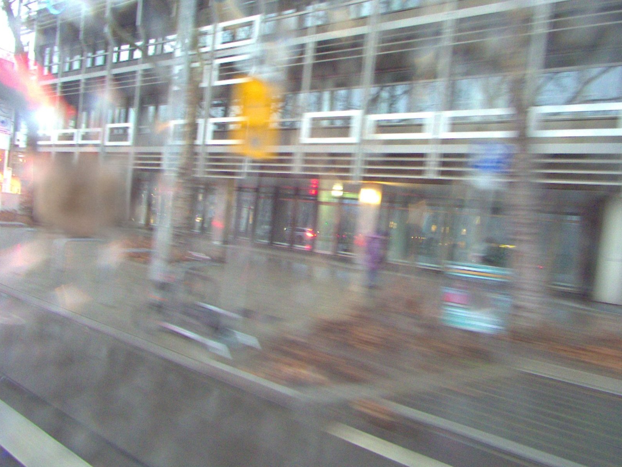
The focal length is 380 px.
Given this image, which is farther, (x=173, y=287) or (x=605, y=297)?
(x=605, y=297)

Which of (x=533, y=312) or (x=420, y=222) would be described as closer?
(x=533, y=312)

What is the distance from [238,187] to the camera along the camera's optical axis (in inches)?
831

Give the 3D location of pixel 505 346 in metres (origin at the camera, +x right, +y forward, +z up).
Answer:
(3.05, 6.06, -1.71)

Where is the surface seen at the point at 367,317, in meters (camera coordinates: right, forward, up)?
(1.06, 7.25, -1.53)

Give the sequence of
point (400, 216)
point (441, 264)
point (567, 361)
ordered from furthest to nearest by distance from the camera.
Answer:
point (400, 216)
point (441, 264)
point (567, 361)

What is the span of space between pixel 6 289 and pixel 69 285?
3.05ft

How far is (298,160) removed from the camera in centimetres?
1465

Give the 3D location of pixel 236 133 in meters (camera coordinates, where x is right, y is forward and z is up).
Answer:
(-0.87, 4.46, 1.11)

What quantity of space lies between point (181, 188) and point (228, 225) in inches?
269

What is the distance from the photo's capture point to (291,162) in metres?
16.1

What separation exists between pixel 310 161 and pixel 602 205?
9880mm

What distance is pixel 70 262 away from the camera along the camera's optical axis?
31.2ft

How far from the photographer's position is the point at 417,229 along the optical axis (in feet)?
54.0

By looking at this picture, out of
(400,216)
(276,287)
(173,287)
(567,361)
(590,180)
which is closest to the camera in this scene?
(173,287)

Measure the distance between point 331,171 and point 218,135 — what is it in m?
10.9

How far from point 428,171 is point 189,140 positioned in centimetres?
747

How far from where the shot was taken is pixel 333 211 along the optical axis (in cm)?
2055

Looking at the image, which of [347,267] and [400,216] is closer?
[347,267]

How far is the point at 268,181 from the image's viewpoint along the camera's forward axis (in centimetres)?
1803

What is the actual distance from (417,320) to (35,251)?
33.5 feet

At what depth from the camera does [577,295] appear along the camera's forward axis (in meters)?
13.7

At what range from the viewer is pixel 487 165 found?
5.53 m
